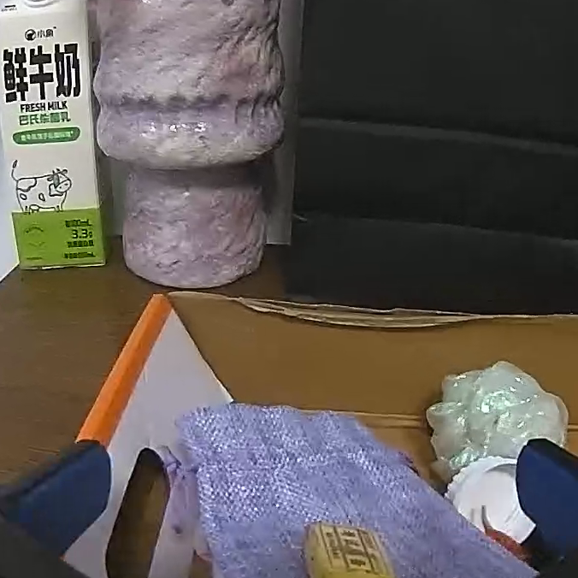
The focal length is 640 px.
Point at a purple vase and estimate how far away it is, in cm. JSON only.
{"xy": [189, 72], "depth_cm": 37.3}
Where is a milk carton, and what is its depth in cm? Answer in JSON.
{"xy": [42, 29], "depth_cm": 39.7}
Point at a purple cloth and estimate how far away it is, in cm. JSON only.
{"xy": [274, 469], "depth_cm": 22.0}
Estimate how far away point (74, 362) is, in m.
0.373
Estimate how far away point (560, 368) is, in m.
0.306
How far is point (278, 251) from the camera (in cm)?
51.1
